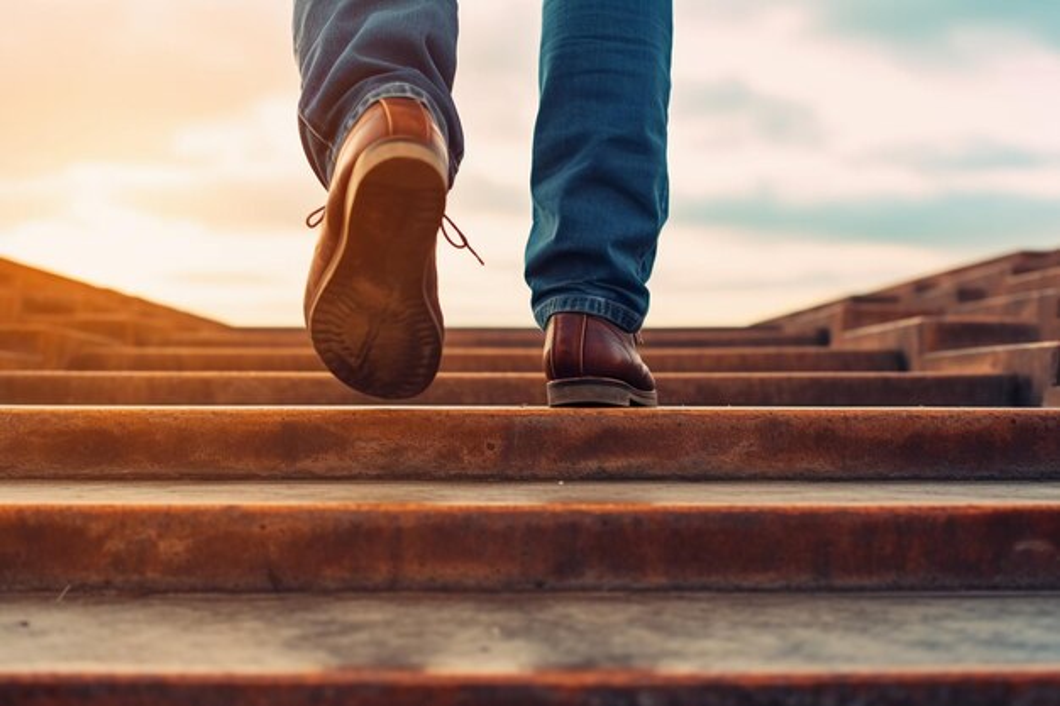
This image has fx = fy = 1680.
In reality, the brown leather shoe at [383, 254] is 0.09 m wide.
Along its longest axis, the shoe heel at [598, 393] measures 0.09 m.
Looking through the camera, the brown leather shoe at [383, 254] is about 1.32 m away.
